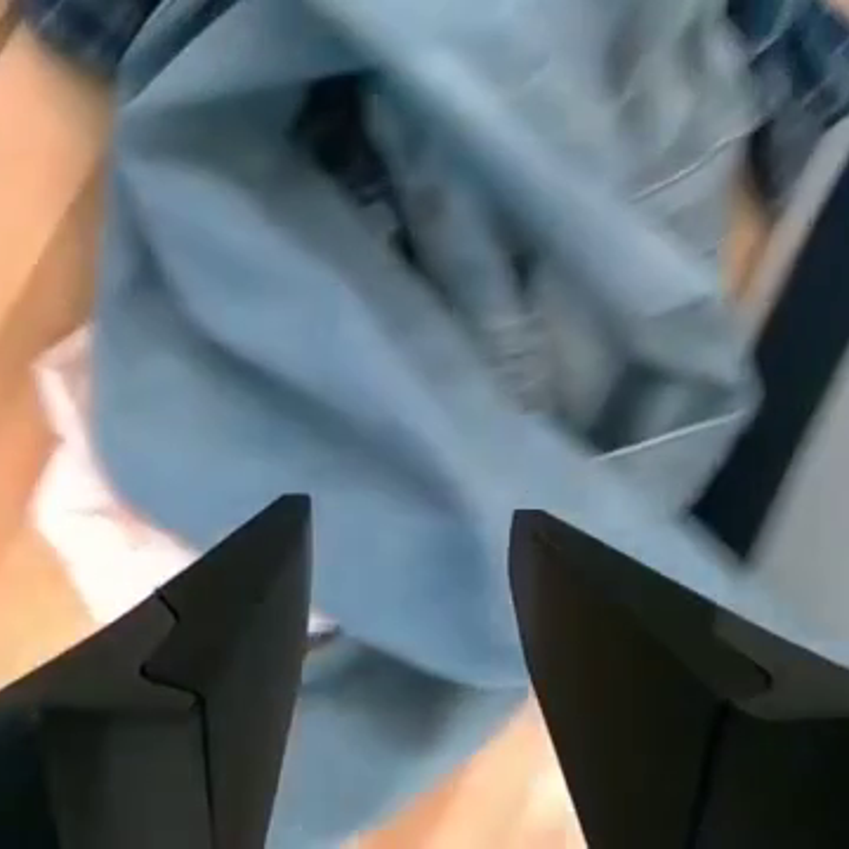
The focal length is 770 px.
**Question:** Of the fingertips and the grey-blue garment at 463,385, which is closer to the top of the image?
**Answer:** the grey-blue garment at 463,385

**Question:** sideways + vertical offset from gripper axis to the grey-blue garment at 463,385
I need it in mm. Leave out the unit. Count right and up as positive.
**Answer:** (+31, -24)

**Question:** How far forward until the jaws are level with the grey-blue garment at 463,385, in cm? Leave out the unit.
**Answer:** 15.8

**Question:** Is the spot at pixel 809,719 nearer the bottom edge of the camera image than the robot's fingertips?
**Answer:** yes

